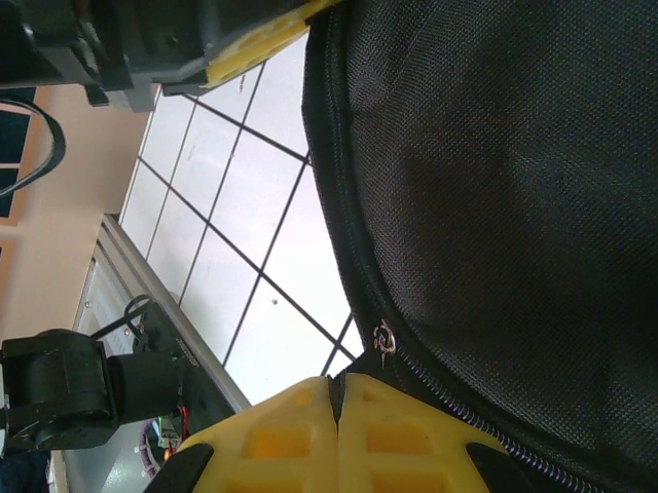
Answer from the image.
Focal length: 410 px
Point [250, 457] has a depth from the camera of 65 millimeters.
The camera depth at point [109, 350] is 540 millimeters.
The real-world distance between point [167, 193] and point [85, 422] is approximately 255 millimeters.
The distance from the camera to point [167, 193] is 468 millimeters.
